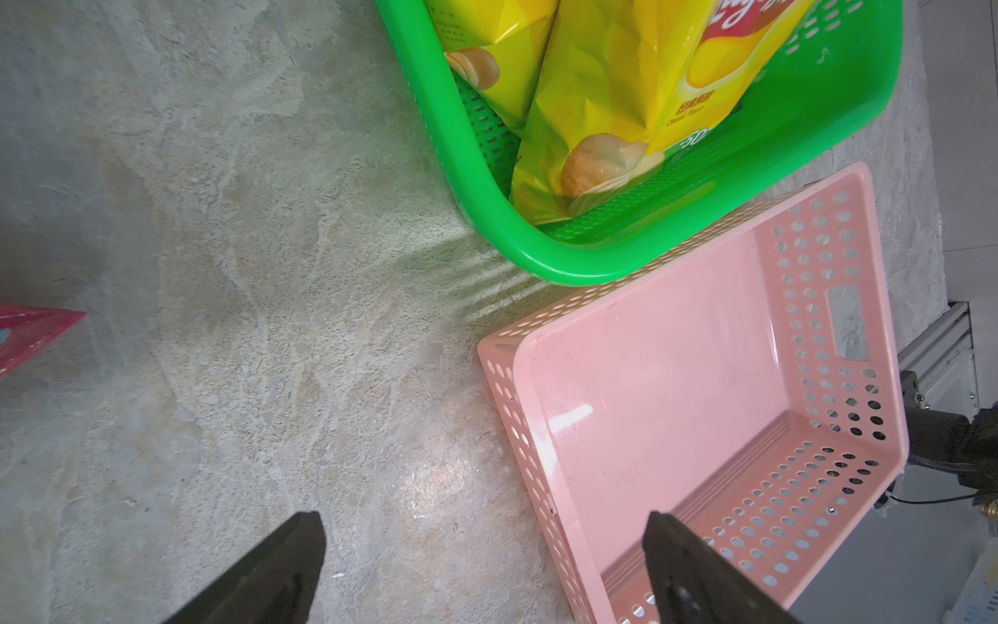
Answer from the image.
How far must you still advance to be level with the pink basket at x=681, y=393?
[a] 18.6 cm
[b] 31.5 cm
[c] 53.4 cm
a
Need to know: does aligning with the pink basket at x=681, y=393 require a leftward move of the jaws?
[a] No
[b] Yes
a
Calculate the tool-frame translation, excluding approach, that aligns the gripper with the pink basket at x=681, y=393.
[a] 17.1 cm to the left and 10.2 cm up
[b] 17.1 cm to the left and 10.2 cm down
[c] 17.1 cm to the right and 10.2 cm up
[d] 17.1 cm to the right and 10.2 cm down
d
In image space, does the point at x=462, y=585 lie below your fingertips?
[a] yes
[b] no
a
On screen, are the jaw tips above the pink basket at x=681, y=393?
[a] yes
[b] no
b
